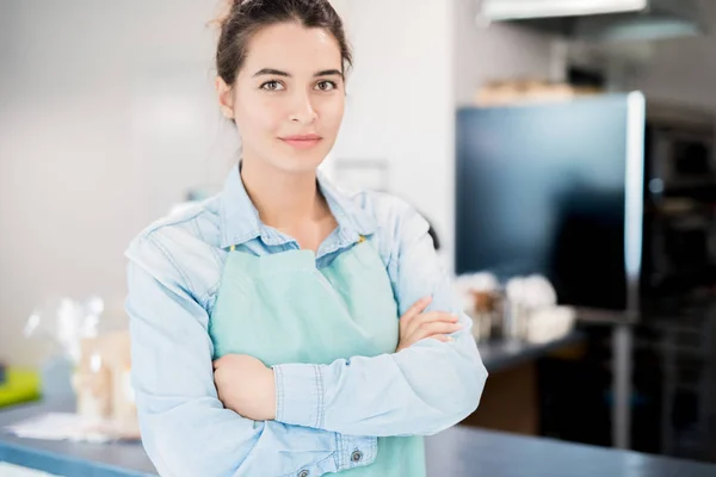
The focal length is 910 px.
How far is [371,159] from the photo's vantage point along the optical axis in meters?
4.42

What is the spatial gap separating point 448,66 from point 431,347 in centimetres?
293

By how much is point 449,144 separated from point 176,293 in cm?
307

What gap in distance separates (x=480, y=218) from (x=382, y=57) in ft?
2.94

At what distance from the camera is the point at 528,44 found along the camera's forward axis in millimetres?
4773

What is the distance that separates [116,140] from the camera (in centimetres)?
349

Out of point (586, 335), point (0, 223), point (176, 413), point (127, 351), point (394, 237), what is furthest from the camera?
point (586, 335)

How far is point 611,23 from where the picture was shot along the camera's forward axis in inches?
169

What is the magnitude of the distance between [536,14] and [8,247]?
2.24 m

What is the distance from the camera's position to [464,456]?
6.13 feet

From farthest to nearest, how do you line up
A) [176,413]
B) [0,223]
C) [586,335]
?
[586,335] > [0,223] > [176,413]

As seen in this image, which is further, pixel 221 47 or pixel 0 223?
pixel 0 223

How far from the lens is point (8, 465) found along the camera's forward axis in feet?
6.75

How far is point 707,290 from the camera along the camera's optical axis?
4363mm

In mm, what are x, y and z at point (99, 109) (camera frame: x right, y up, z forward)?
(-983, 493, 3443)

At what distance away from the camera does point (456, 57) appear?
417cm

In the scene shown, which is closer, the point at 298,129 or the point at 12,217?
the point at 298,129

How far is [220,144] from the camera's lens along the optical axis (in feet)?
12.3

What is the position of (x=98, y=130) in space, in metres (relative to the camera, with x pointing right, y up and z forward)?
(-0.99, 0.41, 3.44)

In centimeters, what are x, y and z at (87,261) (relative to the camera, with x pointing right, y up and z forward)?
(-102, -9, 343)

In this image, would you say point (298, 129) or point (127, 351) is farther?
point (127, 351)

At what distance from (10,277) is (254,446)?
226 cm

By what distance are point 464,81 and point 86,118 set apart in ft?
5.84
